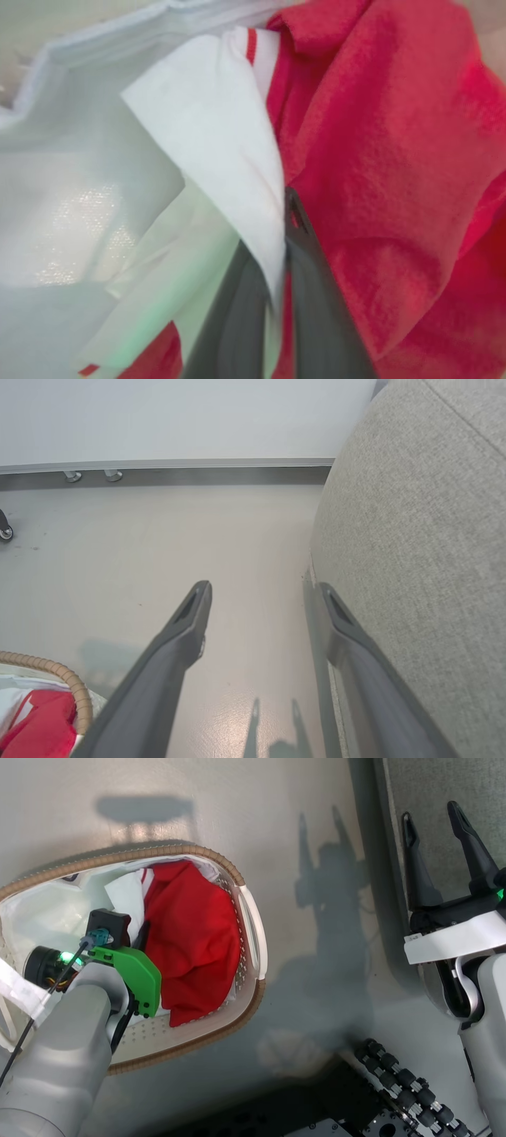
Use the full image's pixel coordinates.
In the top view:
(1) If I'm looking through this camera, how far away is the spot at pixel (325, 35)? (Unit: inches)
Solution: ~3.6 inches
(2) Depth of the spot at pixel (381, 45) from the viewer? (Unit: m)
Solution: ~0.087 metres
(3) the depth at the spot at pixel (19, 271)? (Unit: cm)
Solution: ~11.3 centimetres
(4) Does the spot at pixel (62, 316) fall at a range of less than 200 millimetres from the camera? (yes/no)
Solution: Yes
